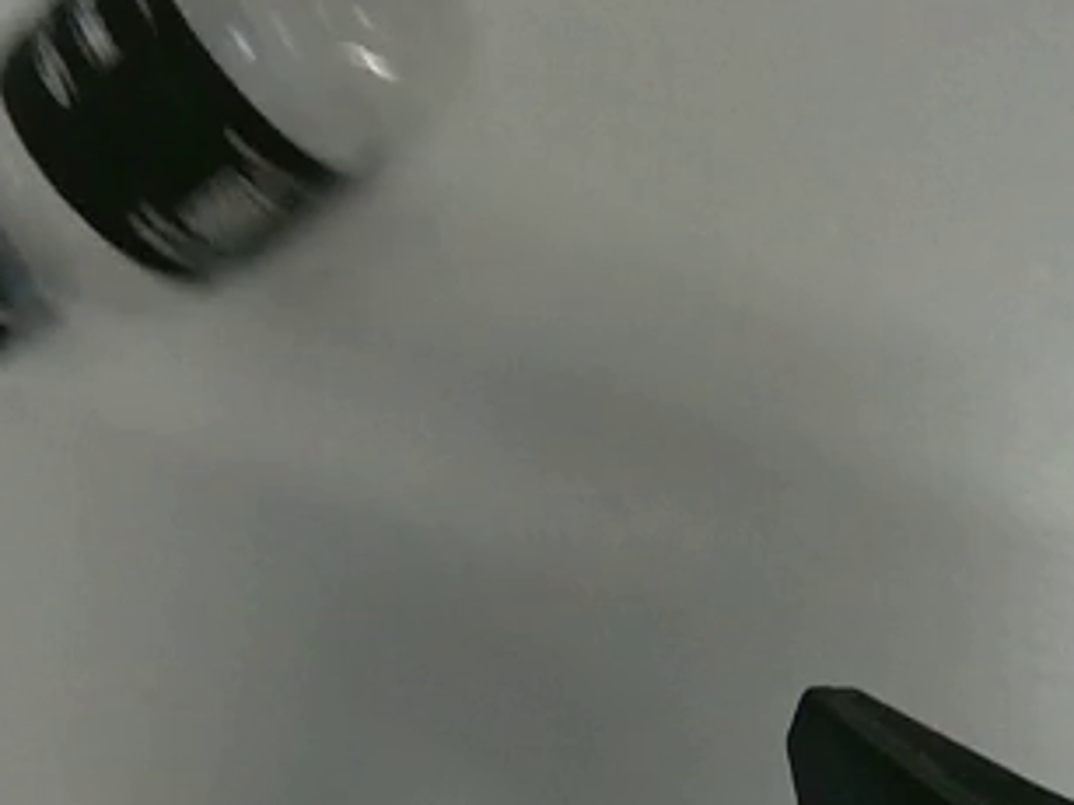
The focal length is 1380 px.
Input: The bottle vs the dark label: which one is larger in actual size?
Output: The bottle
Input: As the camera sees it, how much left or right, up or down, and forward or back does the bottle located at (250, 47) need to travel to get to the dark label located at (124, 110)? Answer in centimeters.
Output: 2.4 cm to the left, 0.9 cm down, 0.7 cm forward
